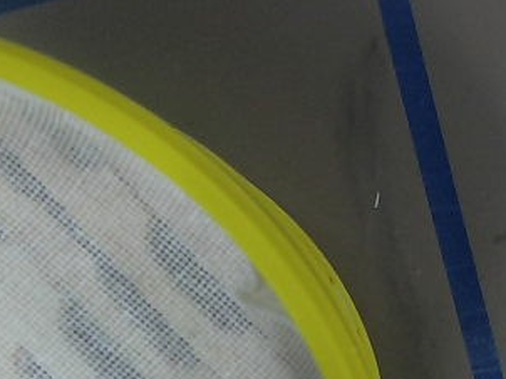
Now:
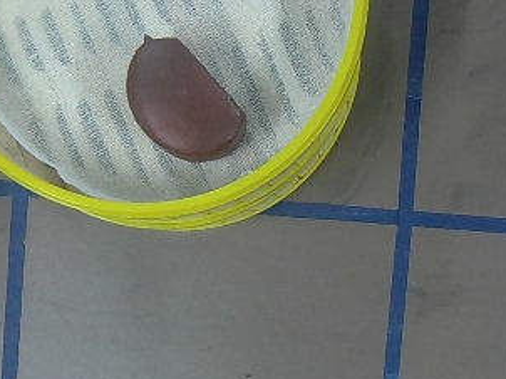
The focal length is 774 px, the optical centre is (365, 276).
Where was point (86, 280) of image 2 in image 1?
out of view
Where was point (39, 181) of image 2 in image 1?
out of view
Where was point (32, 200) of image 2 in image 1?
out of view
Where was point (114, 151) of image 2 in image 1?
out of view
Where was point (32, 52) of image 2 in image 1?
out of view
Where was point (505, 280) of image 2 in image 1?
out of view
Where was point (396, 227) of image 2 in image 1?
out of view
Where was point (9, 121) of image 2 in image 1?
out of view
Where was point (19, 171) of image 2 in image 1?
out of view
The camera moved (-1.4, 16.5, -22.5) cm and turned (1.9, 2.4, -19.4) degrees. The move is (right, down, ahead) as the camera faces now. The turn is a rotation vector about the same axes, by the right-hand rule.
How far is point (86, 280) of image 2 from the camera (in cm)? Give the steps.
Match in image 1: out of view, so can't triangulate
Depth ≈ 49.0 cm
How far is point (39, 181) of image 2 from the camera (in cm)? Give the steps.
Match in image 1: out of view, so can't triangulate
Depth ≈ 36.0 cm
